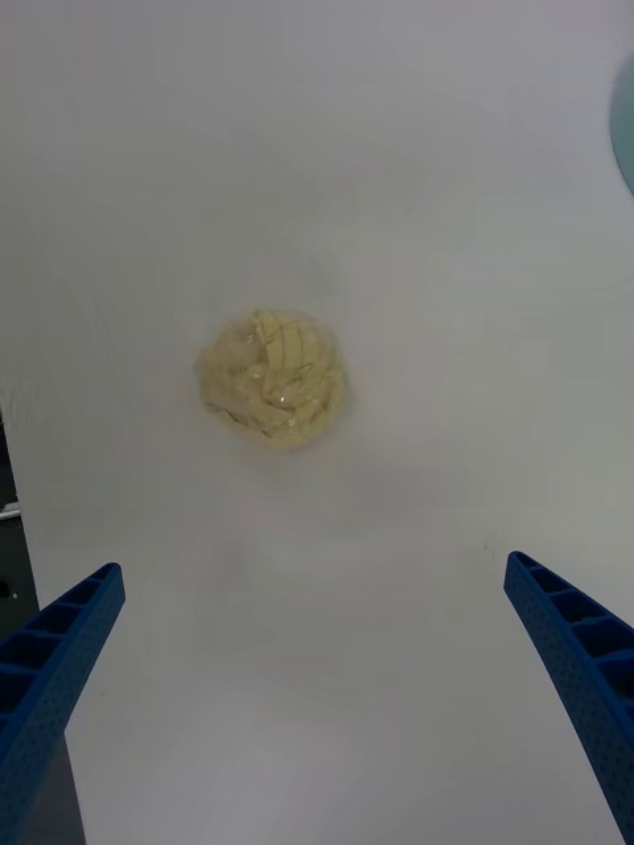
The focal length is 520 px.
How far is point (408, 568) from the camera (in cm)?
27.5
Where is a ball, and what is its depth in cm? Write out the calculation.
Pixel: (274, 376)
Endpoints: (219, 333), (332, 420)
Apparent span = √((332 - 219)² + (420 - 333)²) = 143 px
Real span ≈ 6.5 cm
Depth = focal length · real span / apparent span = 520 · 6.5 / 143 = 23.6 cm
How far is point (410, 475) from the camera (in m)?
0.278
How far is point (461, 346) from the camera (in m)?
0.286
